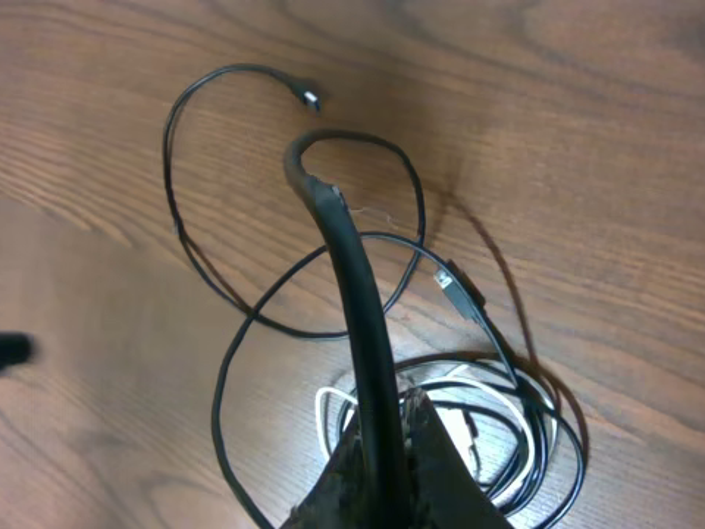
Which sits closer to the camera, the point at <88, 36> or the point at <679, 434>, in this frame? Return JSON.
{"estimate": "point at <679, 434>"}
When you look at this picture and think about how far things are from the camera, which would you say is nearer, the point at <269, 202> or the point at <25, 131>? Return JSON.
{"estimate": "point at <269, 202>"}
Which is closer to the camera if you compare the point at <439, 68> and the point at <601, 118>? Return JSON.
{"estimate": "point at <601, 118>"}
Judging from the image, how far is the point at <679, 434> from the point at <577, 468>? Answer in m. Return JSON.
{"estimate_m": 0.064}
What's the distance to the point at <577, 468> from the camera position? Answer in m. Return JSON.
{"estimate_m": 0.301}
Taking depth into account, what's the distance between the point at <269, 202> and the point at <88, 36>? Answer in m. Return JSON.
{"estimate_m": 0.279}
